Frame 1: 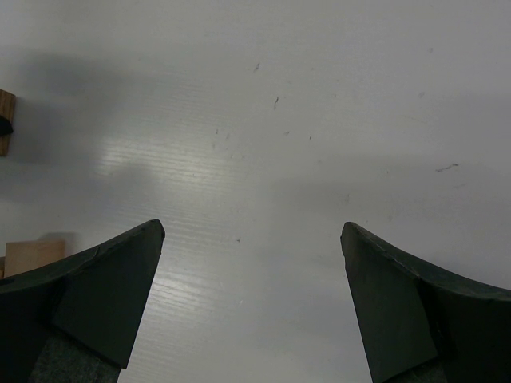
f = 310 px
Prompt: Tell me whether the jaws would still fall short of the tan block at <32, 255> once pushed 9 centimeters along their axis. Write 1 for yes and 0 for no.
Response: 0

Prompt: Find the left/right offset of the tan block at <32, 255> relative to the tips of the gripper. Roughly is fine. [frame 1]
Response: Left: 18 centimeters.

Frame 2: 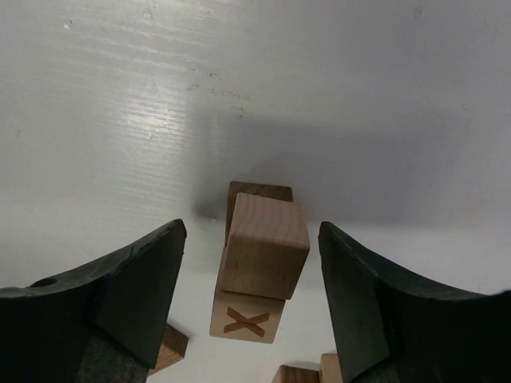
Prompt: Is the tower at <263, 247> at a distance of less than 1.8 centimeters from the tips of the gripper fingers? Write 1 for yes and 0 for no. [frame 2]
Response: 0

